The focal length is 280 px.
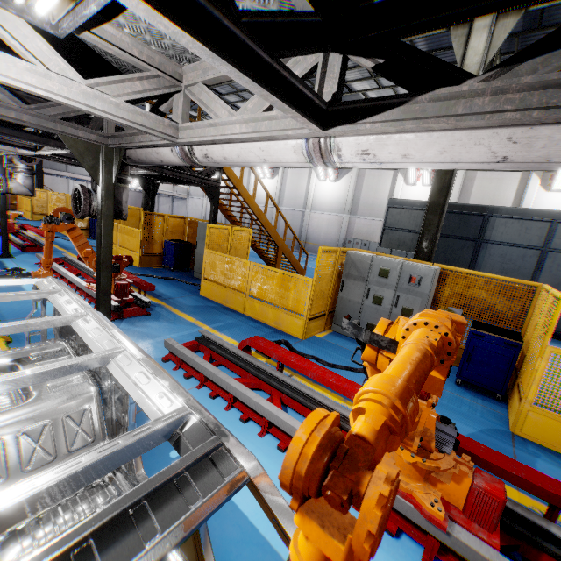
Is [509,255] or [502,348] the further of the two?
[509,255]

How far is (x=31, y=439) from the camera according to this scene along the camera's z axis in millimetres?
2039

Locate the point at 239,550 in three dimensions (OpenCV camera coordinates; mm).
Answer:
(-335, 2222, 2305)

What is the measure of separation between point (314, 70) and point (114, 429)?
3.36 m

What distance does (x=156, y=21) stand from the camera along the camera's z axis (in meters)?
1.16

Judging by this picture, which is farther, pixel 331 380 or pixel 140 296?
pixel 140 296

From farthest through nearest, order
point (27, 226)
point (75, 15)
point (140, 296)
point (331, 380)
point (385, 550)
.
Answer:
point (27, 226) > point (140, 296) > point (331, 380) > point (385, 550) > point (75, 15)

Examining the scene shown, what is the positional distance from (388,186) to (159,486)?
2500cm

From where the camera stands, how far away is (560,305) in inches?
158

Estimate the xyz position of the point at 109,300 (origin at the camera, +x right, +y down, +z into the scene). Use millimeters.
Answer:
(-3036, 349, 4969)

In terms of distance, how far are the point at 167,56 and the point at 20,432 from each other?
3694 mm

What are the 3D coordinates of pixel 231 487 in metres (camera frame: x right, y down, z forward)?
(-0.17, 0.71, 0.96)

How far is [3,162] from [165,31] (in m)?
11.9

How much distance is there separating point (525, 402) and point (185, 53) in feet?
21.3

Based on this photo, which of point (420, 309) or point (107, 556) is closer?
point (107, 556)

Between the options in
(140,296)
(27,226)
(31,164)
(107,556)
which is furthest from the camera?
(27,226)

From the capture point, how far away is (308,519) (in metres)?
0.71

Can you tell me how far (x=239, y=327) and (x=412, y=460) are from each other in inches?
194

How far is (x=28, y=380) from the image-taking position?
125cm

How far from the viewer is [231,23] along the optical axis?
4.49 feet

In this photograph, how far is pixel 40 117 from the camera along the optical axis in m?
3.84

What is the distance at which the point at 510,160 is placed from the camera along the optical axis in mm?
1747

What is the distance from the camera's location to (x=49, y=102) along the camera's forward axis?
3848mm
